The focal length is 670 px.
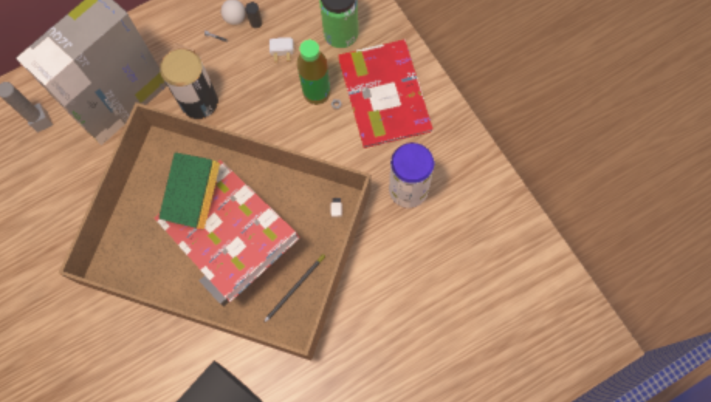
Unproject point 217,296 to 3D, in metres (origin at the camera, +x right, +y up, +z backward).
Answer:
(-0.217, -0.150, -1.055)

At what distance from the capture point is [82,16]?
102.0cm

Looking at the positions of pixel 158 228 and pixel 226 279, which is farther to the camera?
pixel 158 228

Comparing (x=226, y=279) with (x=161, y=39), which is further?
(x=161, y=39)

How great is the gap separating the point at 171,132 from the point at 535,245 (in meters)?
0.65

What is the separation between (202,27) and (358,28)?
0.28 meters

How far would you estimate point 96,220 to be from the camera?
1088mm

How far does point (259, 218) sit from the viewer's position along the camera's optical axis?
3.458 ft

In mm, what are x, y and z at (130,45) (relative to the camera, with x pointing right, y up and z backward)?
(-344, 236, -1071)

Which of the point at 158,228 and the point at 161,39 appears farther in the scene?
the point at 161,39

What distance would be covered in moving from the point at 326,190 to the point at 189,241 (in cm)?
23.8

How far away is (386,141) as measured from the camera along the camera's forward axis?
45.85 inches

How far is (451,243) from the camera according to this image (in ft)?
3.62

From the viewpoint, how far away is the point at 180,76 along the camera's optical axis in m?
1.08

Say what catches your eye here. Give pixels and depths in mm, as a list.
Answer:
- can (411, 173): 1016 mm
- bottle (313, 73): 1100 mm
- book (234, 235): 1050 mm

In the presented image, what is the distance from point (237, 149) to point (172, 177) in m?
0.13

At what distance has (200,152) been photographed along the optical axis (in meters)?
1.17

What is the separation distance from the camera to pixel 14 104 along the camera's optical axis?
43.47 inches
